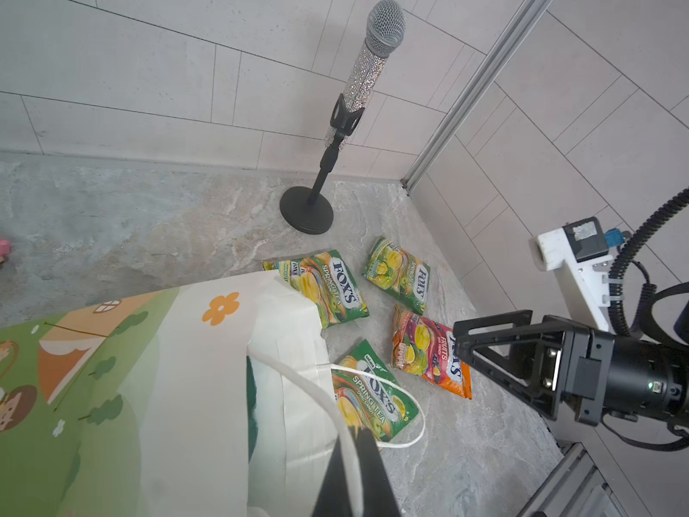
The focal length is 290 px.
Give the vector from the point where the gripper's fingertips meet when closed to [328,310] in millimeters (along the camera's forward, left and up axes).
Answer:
(374, 29, -27)

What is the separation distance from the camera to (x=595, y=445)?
0.55m

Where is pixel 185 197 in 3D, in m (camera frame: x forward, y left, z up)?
(0.495, 0.265, 0.094)

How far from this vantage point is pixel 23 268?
351 millimetres

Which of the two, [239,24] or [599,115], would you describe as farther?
[599,115]

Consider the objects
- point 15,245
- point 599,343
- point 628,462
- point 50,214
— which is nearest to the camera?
point 599,343

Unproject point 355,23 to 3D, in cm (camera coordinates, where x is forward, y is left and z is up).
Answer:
(49.2, -2.0, 36.3)

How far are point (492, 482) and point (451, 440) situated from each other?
0.288 feet

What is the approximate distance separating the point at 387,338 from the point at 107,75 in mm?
555

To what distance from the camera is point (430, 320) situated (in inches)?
20.62

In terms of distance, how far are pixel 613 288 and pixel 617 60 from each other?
1.685 feet

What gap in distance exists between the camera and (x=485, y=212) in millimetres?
704

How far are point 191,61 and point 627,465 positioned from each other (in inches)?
39.69

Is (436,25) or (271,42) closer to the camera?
(271,42)

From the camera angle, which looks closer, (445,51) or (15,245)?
(15,245)

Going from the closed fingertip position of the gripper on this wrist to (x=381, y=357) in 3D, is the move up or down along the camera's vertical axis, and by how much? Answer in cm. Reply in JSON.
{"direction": "down", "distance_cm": 10.5}

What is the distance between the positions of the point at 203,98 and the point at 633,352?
0.61 m

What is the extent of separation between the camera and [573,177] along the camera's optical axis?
1.829 feet

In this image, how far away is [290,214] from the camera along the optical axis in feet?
1.85

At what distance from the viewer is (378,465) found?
7.2 cm

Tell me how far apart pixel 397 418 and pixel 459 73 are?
0.68 meters

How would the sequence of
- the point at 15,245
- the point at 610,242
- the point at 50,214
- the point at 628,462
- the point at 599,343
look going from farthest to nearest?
the point at 628,462 → the point at 50,214 → the point at 15,245 → the point at 610,242 → the point at 599,343

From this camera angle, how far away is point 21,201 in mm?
391

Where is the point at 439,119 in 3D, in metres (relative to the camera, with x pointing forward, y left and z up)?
(0.744, -0.246, 0.331)

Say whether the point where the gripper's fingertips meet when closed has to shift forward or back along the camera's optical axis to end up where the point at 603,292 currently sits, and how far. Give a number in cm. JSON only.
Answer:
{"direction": "forward", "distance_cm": 12.6}

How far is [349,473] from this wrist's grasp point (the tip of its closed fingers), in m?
0.03

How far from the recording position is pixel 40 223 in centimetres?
38.6
